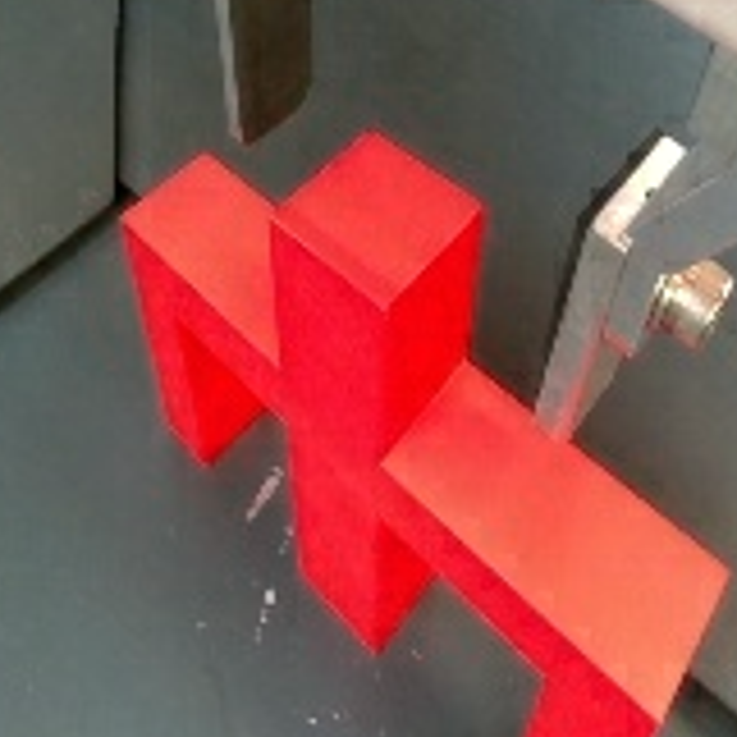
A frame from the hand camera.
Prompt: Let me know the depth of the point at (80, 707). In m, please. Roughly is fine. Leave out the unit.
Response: 0.19

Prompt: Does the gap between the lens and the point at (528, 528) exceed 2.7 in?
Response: Yes

